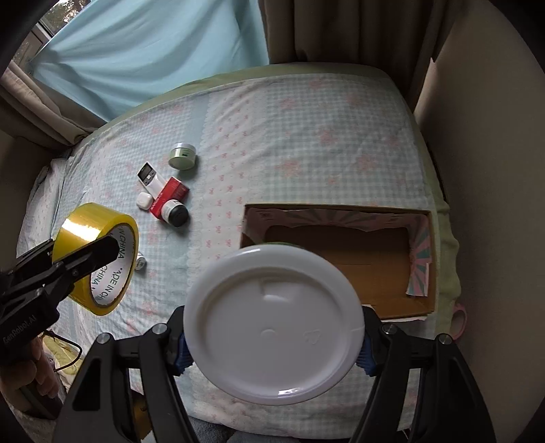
From this vantage point, how far off is the bed located at <307, 136>? Give it in centimeters. Round it. Reply in plain English.
The camera sees the bed located at <307, 136> at a depth of 45 centimeters.
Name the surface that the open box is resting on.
A bed with a patterned cover
Between the open cardboard box located at <341, 259> and the bed located at <307, 136>, what's the distance? Give it in centimeters. Round it. Reply in plain English.
Straight-line distance, the open cardboard box located at <341, 259> to the bed located at <307, 136>: 29 centimeters.
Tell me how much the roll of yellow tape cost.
I can't tell what the yellow tape cost from this photo.
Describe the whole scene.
Two black grippers reach over a bed with a pale patterned cover, one holding a roll of yellow tape and the other a large round white lid or jar in front of an open brown box. A few small items, including a little jar and a red box, lie further back on the left. Dark curtains and a light blue cloth hang at the far end.
